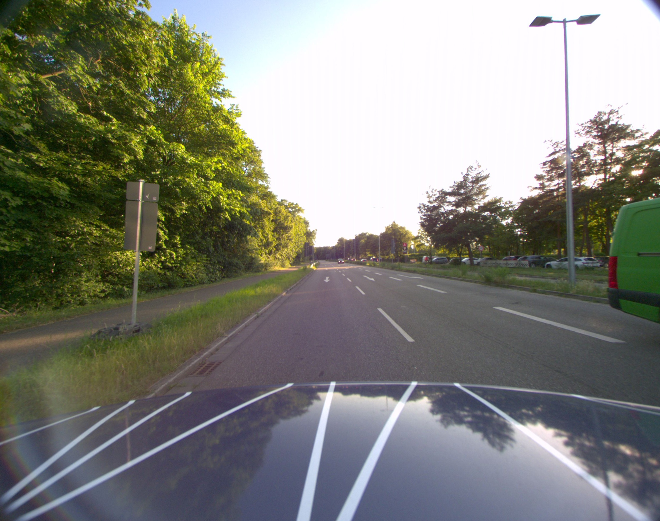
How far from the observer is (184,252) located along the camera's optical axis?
12.2 m

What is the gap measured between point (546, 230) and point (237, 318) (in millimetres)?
50845

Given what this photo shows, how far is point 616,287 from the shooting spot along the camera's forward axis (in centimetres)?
411

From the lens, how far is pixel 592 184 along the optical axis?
121ft

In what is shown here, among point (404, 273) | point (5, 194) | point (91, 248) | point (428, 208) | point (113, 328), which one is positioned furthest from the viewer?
point (428, 208)

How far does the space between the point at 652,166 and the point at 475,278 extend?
31591mm

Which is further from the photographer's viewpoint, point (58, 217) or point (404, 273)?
point (404, 273)

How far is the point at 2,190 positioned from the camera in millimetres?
5870

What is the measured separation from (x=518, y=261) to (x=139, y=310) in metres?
37.8

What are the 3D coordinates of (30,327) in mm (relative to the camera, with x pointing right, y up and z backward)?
(-6862, -1537, -5616)

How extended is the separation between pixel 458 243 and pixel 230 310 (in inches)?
1566

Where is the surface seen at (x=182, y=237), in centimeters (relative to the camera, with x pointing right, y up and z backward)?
(-721, 112, -1189)

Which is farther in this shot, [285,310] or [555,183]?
[555,183]

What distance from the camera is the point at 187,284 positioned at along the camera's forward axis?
38.8 ft

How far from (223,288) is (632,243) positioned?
14.5m

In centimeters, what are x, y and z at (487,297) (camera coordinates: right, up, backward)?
(608, -143, -919)

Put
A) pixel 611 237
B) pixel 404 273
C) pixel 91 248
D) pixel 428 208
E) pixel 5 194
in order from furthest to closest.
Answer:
pixel 428 208, pixel 404 273, pixel 91 248, pixel 5 194, pixel 611 237

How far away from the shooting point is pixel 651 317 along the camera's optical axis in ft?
12.1

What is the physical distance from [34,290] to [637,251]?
13.9 meters

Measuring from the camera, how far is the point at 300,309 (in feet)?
26.9

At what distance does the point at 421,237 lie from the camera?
4926 centimetres

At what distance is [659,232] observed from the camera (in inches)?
143

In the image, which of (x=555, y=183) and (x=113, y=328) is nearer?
(x=113, y=328)
